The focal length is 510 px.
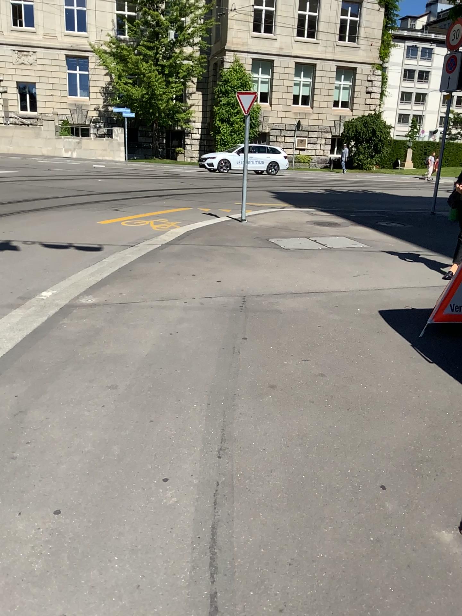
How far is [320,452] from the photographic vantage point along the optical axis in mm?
2451

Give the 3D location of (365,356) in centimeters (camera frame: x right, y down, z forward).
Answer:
(94, 35, 358)

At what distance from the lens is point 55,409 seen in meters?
2.76

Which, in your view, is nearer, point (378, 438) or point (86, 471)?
point (86, 471)

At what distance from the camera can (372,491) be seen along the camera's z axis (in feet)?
7.21

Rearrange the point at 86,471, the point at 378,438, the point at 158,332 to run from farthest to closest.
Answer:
the point at 158,332
the point at 378,438
the point at 86,471

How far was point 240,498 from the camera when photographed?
2133 mm

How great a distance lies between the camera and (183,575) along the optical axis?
5.70 ft

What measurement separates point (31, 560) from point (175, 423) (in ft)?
3.27

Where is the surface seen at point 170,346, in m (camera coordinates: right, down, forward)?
(-0.43, 0.28, 3.60)

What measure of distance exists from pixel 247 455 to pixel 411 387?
1.31 m

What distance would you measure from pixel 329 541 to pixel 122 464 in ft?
3.15

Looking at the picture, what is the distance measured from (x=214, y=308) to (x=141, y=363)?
1172 millimetres

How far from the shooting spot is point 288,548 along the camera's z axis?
6.14 feet

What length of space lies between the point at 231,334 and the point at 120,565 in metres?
2.20

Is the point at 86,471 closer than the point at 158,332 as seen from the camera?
Yes

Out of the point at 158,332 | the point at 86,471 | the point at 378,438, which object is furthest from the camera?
the point at 158,332

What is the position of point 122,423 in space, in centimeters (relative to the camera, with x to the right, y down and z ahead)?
(-56, 60, 263)

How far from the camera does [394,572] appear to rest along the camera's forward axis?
70.6 inches

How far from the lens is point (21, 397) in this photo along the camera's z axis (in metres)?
2.89

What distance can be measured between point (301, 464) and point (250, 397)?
0.66m

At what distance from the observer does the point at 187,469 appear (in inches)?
90.3
